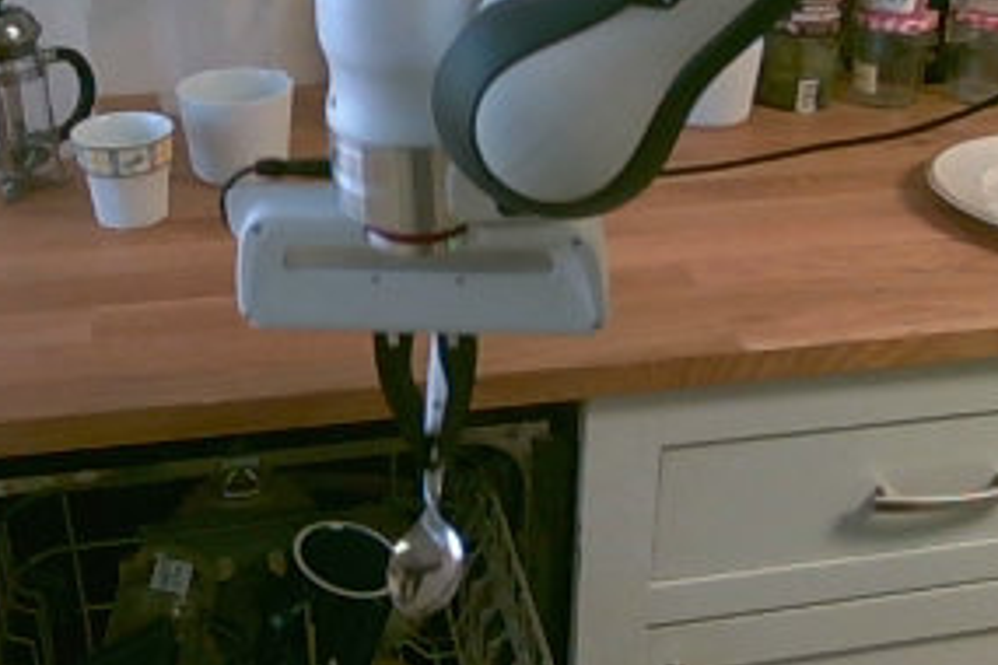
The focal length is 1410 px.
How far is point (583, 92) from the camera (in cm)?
55.4
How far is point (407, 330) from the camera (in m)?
0.771
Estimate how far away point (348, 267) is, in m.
0.747
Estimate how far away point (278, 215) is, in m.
0.735
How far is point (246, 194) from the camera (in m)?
0.747
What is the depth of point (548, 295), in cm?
74.1
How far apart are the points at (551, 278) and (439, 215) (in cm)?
7.6
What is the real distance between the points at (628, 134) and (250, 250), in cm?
26.1
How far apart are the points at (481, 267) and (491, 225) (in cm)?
3.4
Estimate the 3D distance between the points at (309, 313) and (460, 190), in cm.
12.7
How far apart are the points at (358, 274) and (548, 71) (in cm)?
22.9
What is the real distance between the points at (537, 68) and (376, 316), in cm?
24.5
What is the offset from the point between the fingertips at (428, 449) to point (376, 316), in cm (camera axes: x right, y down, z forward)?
-2.7, -8.1, -6.5
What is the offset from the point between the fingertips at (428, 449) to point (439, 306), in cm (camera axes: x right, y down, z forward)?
0.7, -8.7, -7.4
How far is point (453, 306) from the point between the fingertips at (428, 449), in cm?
11.6
